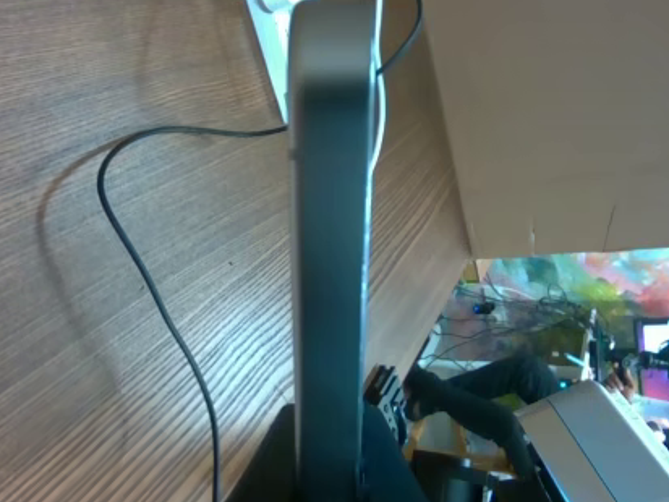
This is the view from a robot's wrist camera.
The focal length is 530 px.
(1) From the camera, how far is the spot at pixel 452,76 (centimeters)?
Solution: 81.4 centimeters
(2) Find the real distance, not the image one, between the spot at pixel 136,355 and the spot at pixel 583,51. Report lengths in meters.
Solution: 0.683 meters
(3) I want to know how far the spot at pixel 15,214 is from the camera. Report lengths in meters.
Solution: 0.294 meters
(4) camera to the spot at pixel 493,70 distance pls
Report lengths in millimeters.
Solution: 778 millimeters
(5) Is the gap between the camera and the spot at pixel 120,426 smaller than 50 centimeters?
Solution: Yep
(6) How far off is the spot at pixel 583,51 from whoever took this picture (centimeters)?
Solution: 70.9 centimeters
